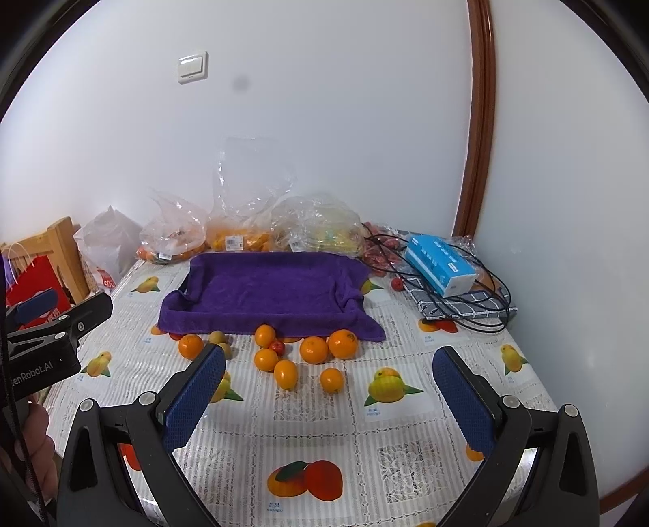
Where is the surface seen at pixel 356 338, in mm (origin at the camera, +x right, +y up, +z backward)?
(39, -91, -355)

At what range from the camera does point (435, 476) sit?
0.199 metres

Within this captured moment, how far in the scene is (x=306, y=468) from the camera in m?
0.217

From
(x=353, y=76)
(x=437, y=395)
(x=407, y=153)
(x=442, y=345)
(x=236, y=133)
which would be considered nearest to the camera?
(x=437, y=395)

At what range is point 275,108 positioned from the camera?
52.0 cm

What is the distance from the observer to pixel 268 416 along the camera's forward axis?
26.9 centimetres

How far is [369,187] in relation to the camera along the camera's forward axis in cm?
65.7

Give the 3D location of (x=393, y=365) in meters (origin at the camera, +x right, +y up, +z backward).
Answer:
(0.096, -0.134, -0.349)

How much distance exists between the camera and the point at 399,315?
439mm

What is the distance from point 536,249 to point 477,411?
1.807ft

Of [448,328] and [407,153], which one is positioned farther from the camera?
[407,153]

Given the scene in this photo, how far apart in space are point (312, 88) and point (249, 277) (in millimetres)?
493

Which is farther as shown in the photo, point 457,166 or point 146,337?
point 457,166

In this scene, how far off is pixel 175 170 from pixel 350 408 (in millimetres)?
732

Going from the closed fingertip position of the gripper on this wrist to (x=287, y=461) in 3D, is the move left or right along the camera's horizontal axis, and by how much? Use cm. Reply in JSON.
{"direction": "left", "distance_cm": 4.8}

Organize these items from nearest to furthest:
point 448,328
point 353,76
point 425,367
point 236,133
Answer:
point 425,367 < point 448,328 < point 353,76 < point 236,133

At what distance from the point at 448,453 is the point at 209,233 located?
63.0 centimetres

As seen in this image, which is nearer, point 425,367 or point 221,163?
point 425,367

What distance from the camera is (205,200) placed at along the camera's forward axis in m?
0.641

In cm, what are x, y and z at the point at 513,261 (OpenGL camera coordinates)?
(45.7, 3.7, -49.7)

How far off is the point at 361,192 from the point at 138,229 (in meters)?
0.745

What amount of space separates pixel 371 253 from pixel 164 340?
1.530ft

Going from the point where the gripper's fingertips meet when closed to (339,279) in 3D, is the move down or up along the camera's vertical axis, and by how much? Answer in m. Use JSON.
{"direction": "up", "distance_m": 0.029}

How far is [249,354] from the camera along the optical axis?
1.170ft

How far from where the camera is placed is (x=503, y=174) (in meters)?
0.499

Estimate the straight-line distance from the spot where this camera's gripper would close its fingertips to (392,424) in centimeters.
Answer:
21.6

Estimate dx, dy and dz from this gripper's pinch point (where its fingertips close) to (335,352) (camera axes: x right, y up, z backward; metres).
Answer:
(0.007, -0.073, -0.216)
